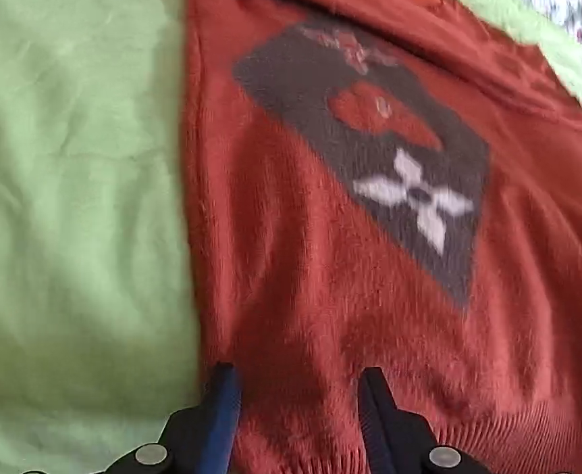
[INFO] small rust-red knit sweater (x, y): (x=374, y=235)
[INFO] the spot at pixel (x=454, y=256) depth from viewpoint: 177 mm.
